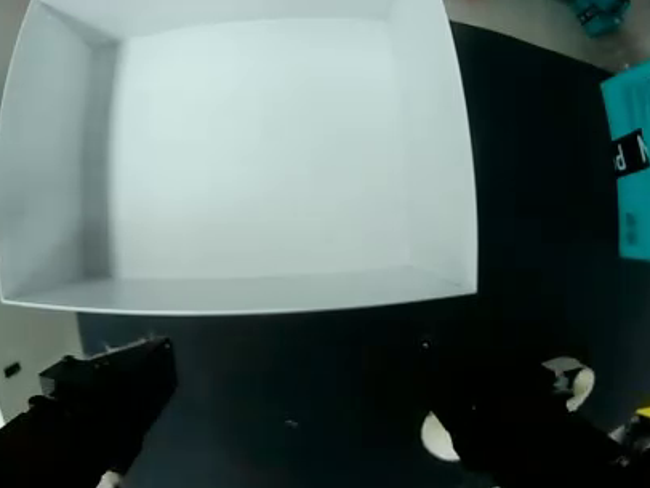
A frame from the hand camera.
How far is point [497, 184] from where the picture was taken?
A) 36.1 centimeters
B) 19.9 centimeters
A
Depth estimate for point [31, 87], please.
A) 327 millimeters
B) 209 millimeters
B
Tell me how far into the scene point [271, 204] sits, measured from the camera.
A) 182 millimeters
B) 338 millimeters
B
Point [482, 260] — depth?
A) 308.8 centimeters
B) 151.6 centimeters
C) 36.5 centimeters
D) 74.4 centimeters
C
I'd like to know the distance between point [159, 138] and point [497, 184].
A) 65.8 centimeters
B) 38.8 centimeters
B
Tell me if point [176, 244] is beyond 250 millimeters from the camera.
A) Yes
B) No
A
